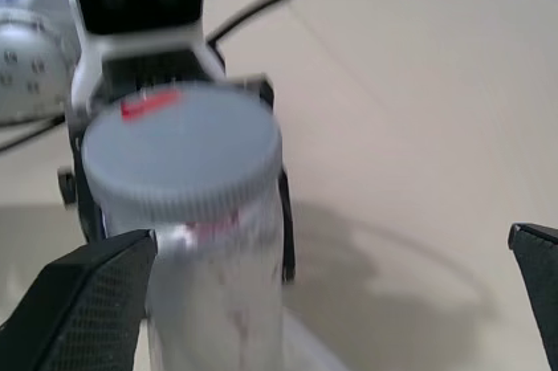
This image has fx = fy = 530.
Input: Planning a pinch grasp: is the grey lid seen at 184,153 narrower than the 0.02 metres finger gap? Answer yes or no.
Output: No
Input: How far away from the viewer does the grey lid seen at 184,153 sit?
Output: Looks like 0.119 metres.
